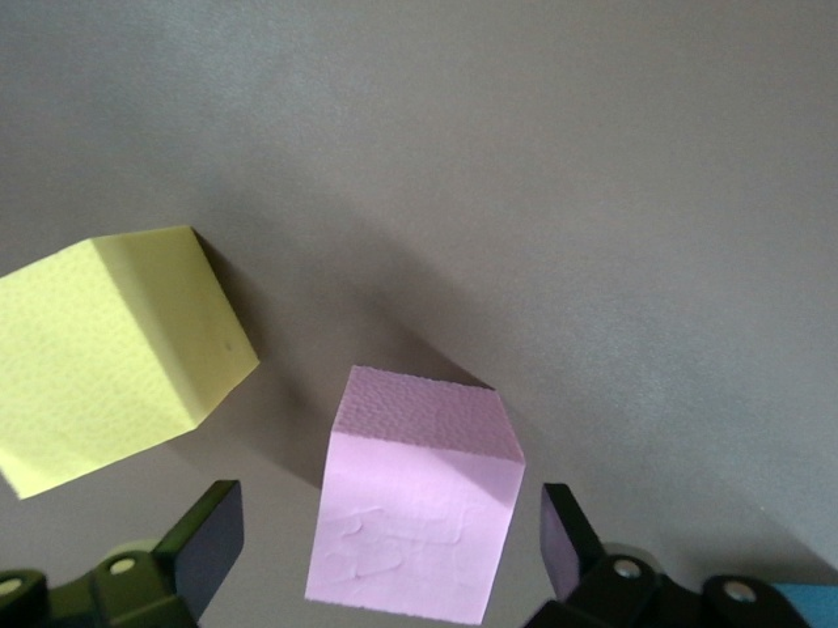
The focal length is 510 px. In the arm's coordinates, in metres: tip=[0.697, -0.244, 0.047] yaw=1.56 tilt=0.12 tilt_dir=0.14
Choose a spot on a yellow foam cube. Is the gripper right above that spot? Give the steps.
Yellow foam cube: pixel (110, 355)
Spot straight below the gripper: (391, 511)
Gap right in the image: about -0.077 m
Gap up in the image: about 0.057 m
Image right, in the arm's axes = (cos(yaw), sin(yaw)) = (cos(1.56), sin(1.56)) = (0.011, 1.000)
Image up, in the arm's axes = (-sin(yaw), cos(yaw)) = (-1.000, 0.011)
Move = gap right * image right + gap up * image up = -0.077 * (0.011, 1.000) + 0.057 * (-1.000, 0.011) = (-0.058, -0.076) m
Goal = tip + move = (0.697, -0.244) + (-0.058, -0.076) = (0.639, -0.320) m
Distance to move = sqrt((-0.058)^2 + (-0.076)^2) = 0.096 m
Lined up (within 0.02 m)? 0.096 >= 0.02, so no
